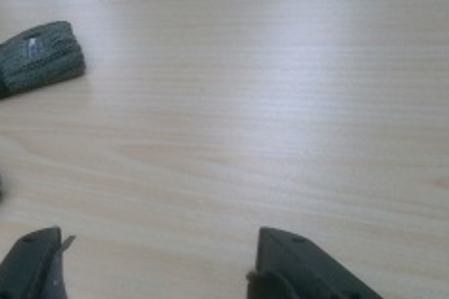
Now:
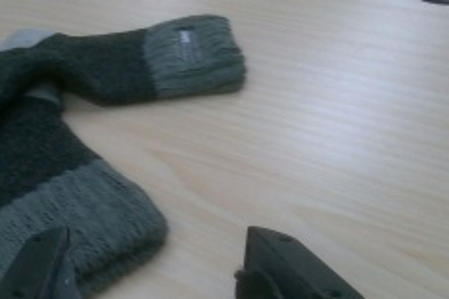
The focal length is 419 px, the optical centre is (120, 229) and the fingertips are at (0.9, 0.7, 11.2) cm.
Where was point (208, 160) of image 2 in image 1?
[50, 128]
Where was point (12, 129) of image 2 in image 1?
out of view
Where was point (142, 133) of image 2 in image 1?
out of view
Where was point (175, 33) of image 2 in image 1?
[24, 40]
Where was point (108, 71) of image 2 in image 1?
out of view
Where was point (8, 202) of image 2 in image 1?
out of view
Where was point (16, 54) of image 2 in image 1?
out of view
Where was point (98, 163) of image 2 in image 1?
out of view
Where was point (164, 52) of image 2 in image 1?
[12, 55]
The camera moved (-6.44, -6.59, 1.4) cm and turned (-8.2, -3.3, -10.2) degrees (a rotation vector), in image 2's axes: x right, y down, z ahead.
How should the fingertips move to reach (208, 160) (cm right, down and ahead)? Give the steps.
In image 1: (50, 128)
Lens distortion: small
Without the rotation = (50, 128) rotated by (8.2, 3.3, 10.2) degrees = (97, 54)
Disparity in x = 97 - 208 = -111 px
Pixels from centre = 97 - 120 = -23 px
Depth = (focal length * move right - pixels from centre * move ahead) / disparity = (419 * (-6.44) - (-23) * 1.4) / (-111) = (-2698.36 - (-32.2)) / (-111) = -2666.16 / (-111) = 24.0 cm
Right of the camera = (x - centre x) * depth / focal length = (208 - 120) * 24.0 / 419 = 5.0 cm
Down from the camera = (y - centre y) * depth / focal length = (160 - 229) * 24.0 / 419 = -4.0 cm
Offset = (right, down, depth) - fingertips = (5.0, -4.0, 24.0) - (0.9, 0.7, 11.2) = (4.1, -4.7, 12.8) cm
If I closed now, would that point be between the fingertips? no
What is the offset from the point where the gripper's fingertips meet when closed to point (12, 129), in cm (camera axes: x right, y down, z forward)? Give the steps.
In image 1: out of view, so can't triangulate
Estimated depth ≈ 25.2 cm
Right of the camera = (x - centre x) * depth / focal length = (12 - 120) * 25.2 / 419 = -6.5 cm
Down from the camera = (y - centre y) * depth / focal length = (129 - 229) * 25.2 / 419 = -6.0 cm
Offset = (right, down, depth) - fingertips = (-6.5, -6.0, 25.2) - (0.9, 0.7, 11.2) = (-7.4, -6.7, 14.0) cm
If I closed now, would that point be between the fingertips? no
